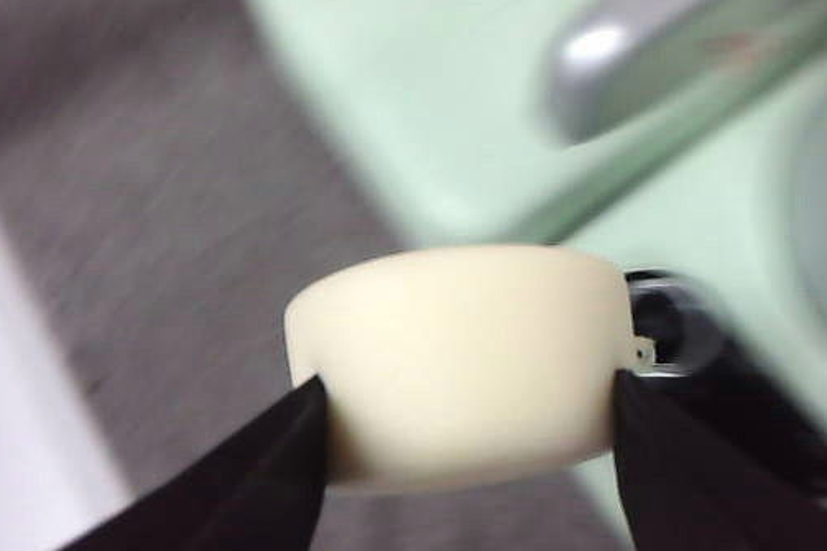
What is the length of the smooth block located at 464,361 at its widest or tallest, whichever is longer in centimetres?
Probably 5.1 centimeters.

gripper aperture needed for the smooth block located at 464,361 in centimetres?
Best guess: 3.3 centimeters.

What's the distance to the smooth block located at 464,361 from the camera position in centimetres?
Its depth is about 10.4 centimeters.

